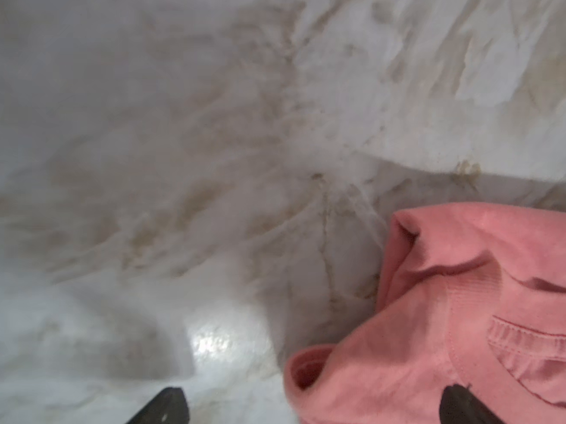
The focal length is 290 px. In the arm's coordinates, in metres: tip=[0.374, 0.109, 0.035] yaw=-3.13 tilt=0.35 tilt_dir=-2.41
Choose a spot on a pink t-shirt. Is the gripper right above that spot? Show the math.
Pink t-shirt: at (481, 273)
Where the gripper would land: (308, 372)
Offset right in the picture ≈ 0.060 m
Offset up in the picture ≈ 0.034 m
Picture right, in the arm's axes = (cos(yaw), sin(yaw)) = (cos(-3.13), sin(-3.13)) = (-1.000, -0.012)
Picture up, in the arm's axes = (-sin(yaw), cos(yaw)) = (0.012, -1.000)
Move = offset right × picture right + offset up × picture up = 0.060 × (-1.000, -0.012) + 0.034 × (0.012, -1.000) = (-0.060, -0.035) m
Goal = tip + move = (0.374, 0.109) + (-0.060, -0.035) = (0.314, 0.074) m
Length of the move = √((-0.060)² + (-0.035)²) = 0.069 m
Lined up (within 0.02 m)? 0.069 ≥ 0.02, so no
